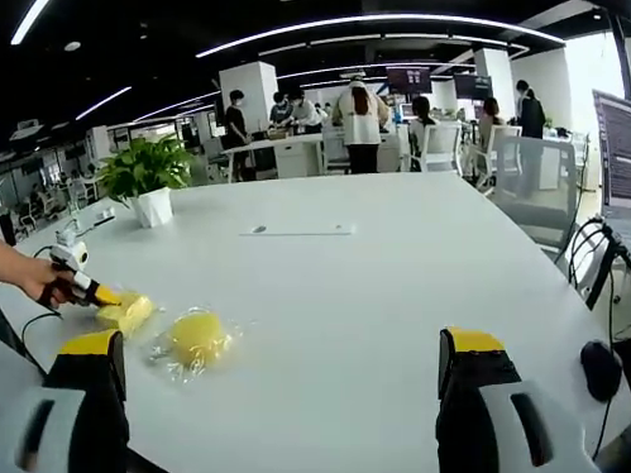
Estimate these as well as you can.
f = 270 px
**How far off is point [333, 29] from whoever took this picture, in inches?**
146.2 in

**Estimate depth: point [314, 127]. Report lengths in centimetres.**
391.4 cm

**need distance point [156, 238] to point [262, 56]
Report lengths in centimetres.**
539.8 cm

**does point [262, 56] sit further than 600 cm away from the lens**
No

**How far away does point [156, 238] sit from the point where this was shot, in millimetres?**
728 mm

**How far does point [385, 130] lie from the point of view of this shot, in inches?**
115.5 in

